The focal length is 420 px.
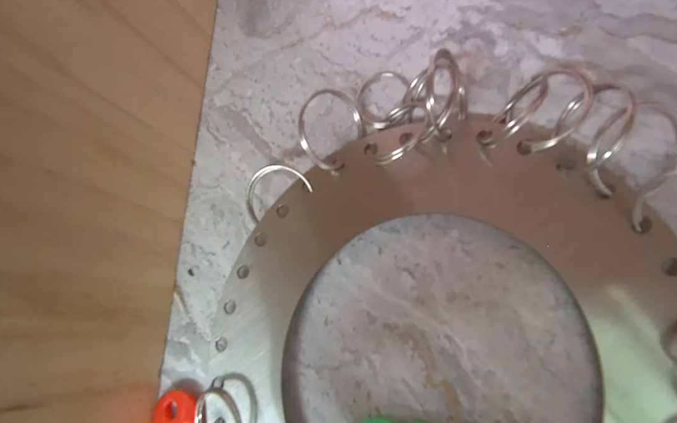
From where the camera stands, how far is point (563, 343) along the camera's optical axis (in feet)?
0.34

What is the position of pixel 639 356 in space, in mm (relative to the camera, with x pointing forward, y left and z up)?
(97, -73, -33)

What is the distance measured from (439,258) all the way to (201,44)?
0.12 metres

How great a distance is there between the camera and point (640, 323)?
9.9 cm

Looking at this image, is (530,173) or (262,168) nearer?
(530,173)

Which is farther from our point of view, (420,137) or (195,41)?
(195,41)

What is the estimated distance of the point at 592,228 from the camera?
107mm

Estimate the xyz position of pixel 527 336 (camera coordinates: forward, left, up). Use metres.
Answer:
(0.108, -0.051, -0.031)

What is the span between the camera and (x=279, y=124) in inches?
6.19

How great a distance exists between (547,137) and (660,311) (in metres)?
0.05

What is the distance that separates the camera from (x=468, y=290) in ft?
0.38

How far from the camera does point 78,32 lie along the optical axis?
0.13m

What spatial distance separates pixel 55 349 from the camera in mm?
118

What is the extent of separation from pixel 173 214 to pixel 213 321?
41 mm

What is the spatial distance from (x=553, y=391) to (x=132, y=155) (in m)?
0.14

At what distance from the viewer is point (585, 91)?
119 mm

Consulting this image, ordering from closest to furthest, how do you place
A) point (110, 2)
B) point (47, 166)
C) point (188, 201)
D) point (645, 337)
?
point (645, 337) → point (47, 166) → point (110, 2) → point (188, 201)

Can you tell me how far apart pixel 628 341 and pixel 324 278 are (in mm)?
84

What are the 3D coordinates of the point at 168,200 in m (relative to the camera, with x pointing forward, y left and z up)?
(0.157, 0.061, 0.003)

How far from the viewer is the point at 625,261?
10.3cm

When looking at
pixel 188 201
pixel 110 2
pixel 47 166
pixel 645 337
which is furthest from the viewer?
pixel 188 201

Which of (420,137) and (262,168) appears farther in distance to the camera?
(262,168)
